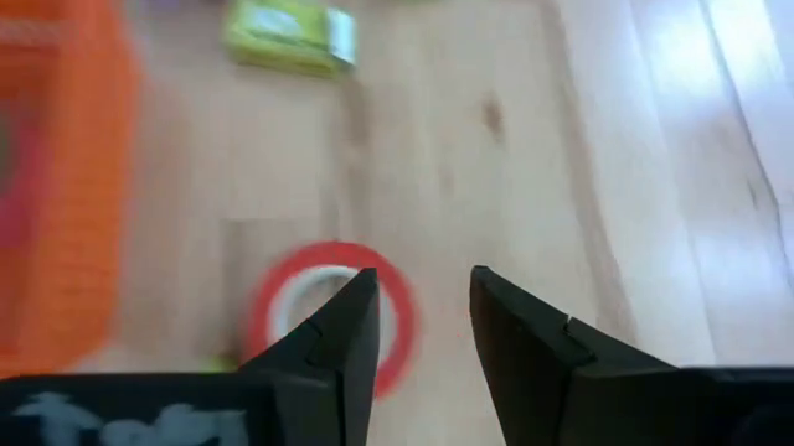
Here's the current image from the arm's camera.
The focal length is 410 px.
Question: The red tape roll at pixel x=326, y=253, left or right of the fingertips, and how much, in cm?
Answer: It's 4.0 centimetres left.

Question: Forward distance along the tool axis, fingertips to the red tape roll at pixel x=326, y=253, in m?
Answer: Still 0.062 metres.

